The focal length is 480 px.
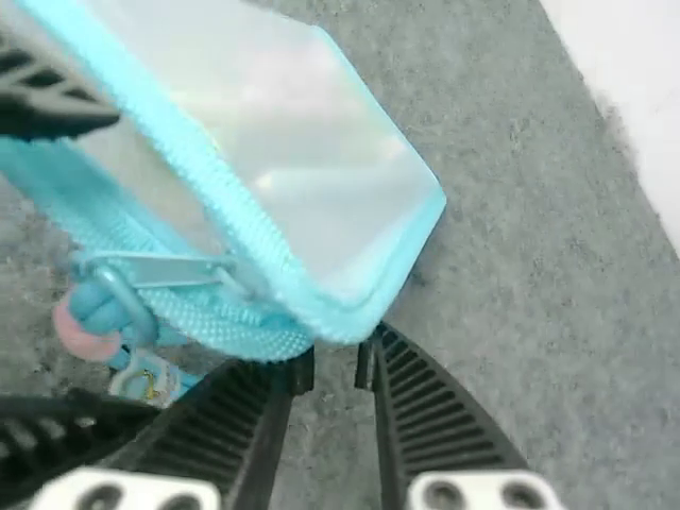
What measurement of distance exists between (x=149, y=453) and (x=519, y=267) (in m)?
0.27

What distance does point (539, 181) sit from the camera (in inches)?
13.22

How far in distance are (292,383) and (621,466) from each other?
28.0 centimetres

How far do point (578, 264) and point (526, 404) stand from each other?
0.11m

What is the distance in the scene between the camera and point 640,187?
370mm

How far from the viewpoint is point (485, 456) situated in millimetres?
83

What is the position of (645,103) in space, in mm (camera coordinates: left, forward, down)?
(-226, 351, -107)

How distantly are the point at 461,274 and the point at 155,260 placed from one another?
0.744 ft

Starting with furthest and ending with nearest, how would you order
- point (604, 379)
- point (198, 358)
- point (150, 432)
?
1. point (604, 379)
2. point (198, 358)
3. point (150, 432)

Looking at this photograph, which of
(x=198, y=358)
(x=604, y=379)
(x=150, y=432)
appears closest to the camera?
(x=150, y=432)

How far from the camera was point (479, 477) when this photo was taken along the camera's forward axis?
75mm

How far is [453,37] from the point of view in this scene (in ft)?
1.14

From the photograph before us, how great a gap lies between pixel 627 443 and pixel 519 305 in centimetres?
11.2

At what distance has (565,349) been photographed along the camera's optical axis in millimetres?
306

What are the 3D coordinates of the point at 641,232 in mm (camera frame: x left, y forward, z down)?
(-226, 357, -13)

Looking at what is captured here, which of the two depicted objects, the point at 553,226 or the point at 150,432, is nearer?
the point at 150,432

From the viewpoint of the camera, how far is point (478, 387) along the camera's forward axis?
0.28 meters

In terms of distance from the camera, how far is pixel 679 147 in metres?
0.34

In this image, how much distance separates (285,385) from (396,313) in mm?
165

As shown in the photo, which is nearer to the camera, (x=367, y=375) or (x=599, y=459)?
(x=367, y=375)

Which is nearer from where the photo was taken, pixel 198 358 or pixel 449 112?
pixel 198 358

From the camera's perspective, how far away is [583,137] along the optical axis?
14.27 inches

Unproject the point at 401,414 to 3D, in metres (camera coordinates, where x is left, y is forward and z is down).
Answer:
(-0.013, 0.095, 0.032)
